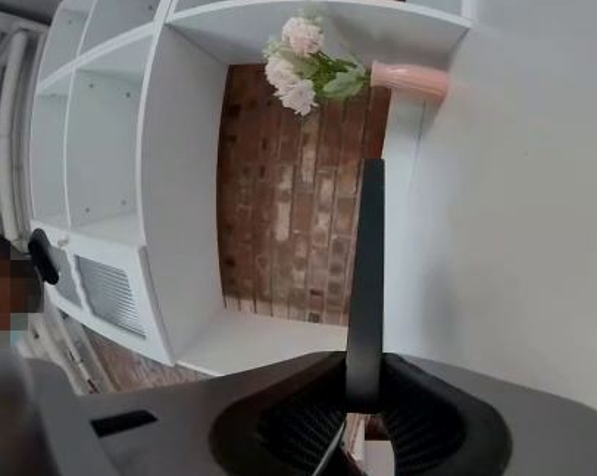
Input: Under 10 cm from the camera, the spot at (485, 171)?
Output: No
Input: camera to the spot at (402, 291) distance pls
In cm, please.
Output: 43 cm
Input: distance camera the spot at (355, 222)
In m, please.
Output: 0.61 m
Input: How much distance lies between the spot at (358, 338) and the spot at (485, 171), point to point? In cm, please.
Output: 21 cm
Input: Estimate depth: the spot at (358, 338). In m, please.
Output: 0.10 m
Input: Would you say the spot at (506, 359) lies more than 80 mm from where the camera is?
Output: Yes
